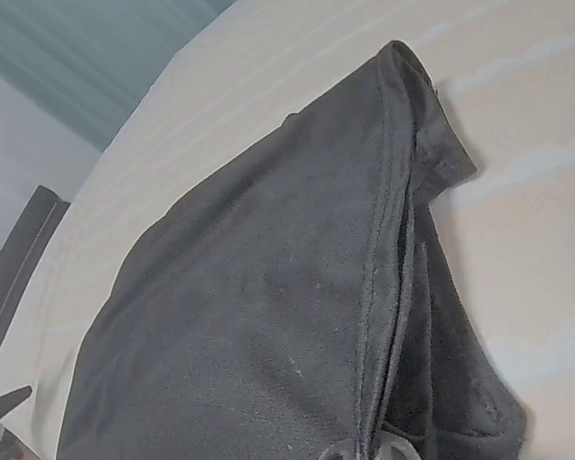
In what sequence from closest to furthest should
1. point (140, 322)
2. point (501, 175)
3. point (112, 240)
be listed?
1. point (501, 175)
2. point (140, 322)
3. point (112, 240)

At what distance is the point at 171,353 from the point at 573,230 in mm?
199

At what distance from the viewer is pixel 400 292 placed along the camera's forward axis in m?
0.116

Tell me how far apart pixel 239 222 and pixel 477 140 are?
0.450 ft

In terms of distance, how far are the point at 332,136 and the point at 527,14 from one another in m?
0.141

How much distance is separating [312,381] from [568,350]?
0.085 m

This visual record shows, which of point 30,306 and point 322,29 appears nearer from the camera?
point 322,29

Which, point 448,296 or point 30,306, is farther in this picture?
point 30,306

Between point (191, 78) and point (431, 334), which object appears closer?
point (431, 334)

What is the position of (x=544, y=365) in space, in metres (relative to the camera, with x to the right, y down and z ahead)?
(0.073, 0.039, 0.087)

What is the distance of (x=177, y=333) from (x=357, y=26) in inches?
11.82

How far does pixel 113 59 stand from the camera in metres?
1.919

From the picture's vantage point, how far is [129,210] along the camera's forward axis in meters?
0.503

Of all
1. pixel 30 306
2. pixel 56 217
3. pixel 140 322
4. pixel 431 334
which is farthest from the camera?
pixel 56 217

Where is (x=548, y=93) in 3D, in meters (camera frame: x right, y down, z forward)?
(0.115, -0.064, 0.137)

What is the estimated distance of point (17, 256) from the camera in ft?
6.790

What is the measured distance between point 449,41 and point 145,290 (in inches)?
10.54

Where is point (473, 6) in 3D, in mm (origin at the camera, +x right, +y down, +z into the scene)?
(122, -159, 216)

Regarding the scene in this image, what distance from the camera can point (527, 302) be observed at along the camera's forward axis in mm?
101

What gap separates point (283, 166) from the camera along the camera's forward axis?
218 mm

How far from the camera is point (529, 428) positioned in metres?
0.080

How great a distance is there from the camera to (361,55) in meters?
0.280

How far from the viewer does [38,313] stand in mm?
645
